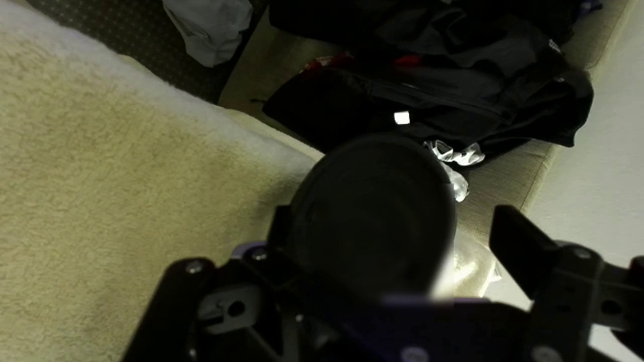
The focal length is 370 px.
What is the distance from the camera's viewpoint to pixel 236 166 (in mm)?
190

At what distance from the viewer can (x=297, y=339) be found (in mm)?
99

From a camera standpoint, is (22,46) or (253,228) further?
(253,228)

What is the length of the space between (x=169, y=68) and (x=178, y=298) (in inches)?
40.41

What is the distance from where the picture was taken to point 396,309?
0.089 meters

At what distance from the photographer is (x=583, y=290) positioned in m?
0.092

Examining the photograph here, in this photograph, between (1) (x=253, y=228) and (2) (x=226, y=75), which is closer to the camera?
(1) (x=253, y=228)

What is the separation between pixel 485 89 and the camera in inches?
33.96

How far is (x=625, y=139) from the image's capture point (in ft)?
3.073

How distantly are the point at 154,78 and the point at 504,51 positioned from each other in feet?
2.694

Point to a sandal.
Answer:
(372,201)

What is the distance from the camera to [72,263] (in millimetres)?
158

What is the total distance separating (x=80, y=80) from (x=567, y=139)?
101.2 centimetres

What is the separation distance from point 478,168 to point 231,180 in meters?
0.976

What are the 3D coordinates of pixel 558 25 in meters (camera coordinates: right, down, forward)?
(0.541, -0.362, 0.855)

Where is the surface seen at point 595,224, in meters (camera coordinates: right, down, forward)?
(0.738, 0.118, 1.005)

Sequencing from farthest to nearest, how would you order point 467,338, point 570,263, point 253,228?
1. point 253,228
2. point 570,263
3. point 467,338

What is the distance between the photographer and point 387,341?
72mm
